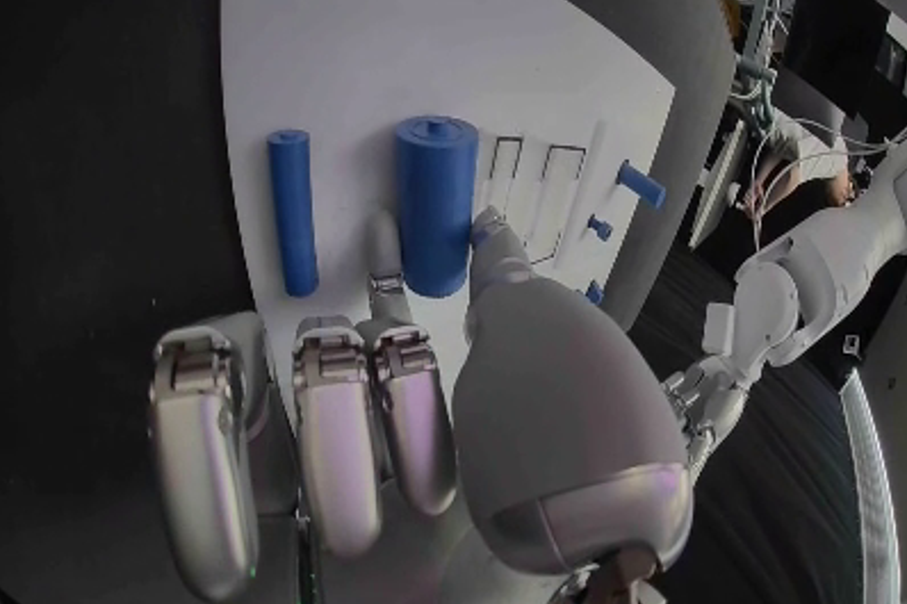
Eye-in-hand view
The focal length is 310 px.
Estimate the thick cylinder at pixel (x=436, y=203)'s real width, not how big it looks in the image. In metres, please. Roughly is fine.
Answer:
0.03
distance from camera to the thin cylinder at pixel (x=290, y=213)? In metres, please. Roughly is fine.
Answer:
0.09
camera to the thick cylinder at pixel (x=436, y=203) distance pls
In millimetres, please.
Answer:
116
